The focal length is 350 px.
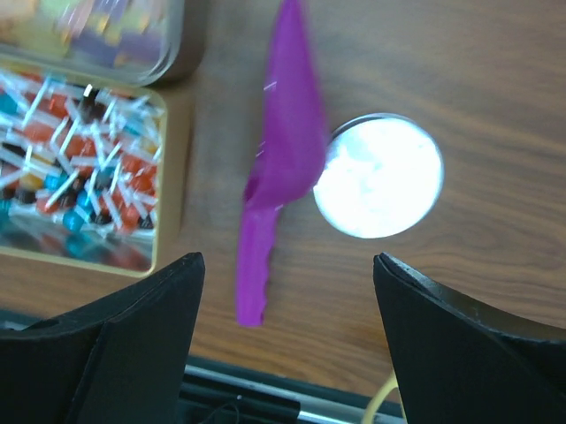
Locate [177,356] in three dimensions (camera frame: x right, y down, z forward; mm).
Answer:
(-38, 46, 115)

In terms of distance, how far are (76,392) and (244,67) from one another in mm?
201

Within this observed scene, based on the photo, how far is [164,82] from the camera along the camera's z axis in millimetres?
201

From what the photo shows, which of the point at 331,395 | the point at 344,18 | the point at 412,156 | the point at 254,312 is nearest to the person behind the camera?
the point at 344,18

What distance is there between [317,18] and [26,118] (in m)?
0.19

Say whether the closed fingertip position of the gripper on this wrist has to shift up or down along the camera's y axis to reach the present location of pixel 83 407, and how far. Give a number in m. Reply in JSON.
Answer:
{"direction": "down", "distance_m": 0.019}

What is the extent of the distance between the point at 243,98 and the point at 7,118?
0.15 meters

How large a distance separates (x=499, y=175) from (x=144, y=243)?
0.26 metres

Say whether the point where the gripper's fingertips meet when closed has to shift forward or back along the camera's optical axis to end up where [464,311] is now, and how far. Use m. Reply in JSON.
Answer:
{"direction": "back", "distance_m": 0.067}

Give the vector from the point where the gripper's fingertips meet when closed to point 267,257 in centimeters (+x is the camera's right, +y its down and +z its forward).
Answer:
(-1.4, 0.9, 9.0)

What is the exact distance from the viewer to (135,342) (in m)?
0.09

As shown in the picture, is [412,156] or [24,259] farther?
[24,259]

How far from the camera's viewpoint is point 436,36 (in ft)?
0.69

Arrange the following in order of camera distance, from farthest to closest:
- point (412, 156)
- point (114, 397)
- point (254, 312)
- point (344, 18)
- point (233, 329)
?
point (233, 329)
point (254, 312)
point (412, 156)
point (344, 18)
point (114, 397)

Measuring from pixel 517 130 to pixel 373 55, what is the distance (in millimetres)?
111

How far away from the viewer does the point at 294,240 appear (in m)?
0.27

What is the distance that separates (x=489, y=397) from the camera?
6.4cm

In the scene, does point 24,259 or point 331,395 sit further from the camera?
point 331,395

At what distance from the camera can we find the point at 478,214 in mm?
256

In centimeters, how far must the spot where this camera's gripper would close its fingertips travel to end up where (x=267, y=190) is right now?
5.6

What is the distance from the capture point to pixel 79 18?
7.87 inches

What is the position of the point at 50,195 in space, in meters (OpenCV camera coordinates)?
(-0.167, -0.015, 0.240)

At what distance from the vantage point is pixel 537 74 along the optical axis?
0.712 feet

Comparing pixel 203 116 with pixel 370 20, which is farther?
pixel 203 116

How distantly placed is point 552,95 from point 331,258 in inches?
7.23

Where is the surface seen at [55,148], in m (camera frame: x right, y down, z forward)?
(-0.152, -0.045, 0.223)

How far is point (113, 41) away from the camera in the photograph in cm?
20.4
